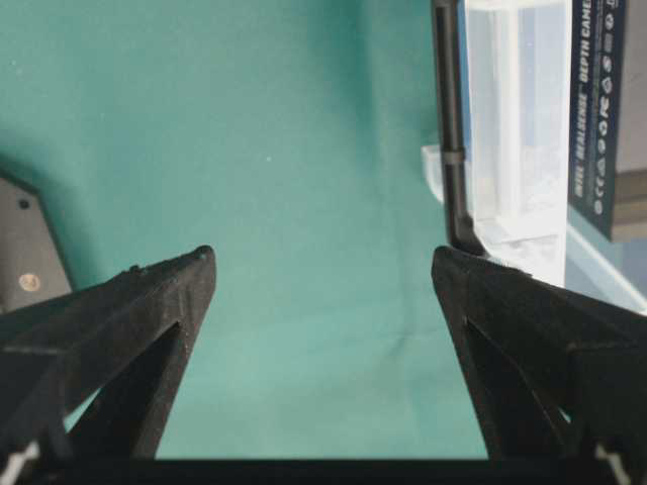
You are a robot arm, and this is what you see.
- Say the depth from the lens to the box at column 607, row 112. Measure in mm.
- 245 millimetres
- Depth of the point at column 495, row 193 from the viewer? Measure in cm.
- 19.7 centimetres
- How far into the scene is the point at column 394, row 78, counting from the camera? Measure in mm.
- 329 millimetres
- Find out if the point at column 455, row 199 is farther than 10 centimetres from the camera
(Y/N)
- Y
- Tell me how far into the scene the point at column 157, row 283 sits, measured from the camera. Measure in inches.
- 5.2 inches
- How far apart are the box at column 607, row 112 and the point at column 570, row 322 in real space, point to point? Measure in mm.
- 170 millimetres
